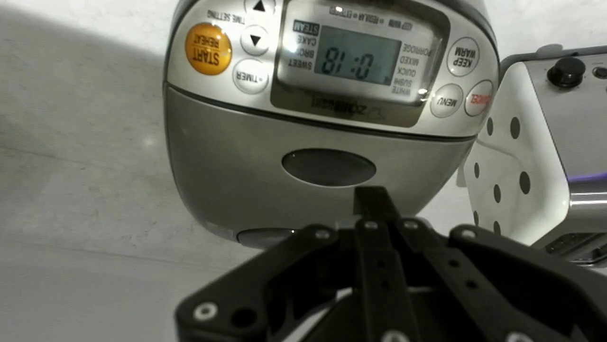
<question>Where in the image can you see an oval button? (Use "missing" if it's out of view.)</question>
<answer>(329, 167)</answer>
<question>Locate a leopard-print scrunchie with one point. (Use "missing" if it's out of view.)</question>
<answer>missing</answer>
